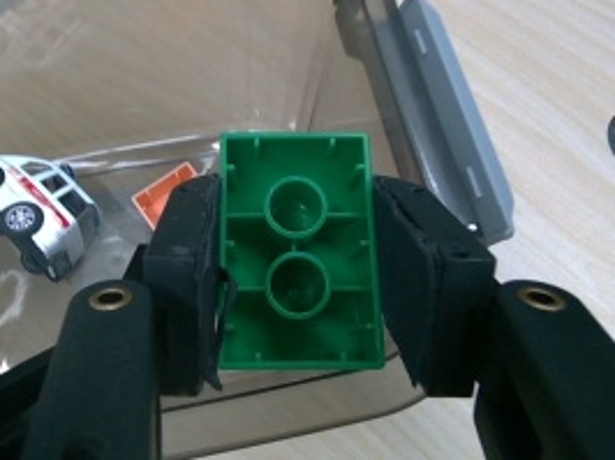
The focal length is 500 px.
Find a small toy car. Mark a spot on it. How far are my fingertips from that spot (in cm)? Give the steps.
Where the fingertips would meet: at (293, 211), depth ≈ 11.2 cm
Small toy car: at (38, 206), depth ≈ 21.6 cm
Ahead = object depth - fingertip depth = 21.6 - 11.2 = 10.4 cm
Right of the fingertips ≈ -10.1 cm
Down from the fingertips ≈ 0.4 cm
Total distance = sqrt(ahead^2 + right^2 + down^2) = sqrt(10.4^2 + (-10.1)^2 + 0.4^2) = 14.5 cm
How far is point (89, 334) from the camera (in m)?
0.061
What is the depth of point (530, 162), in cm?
26.8
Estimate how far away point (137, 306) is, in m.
0.066
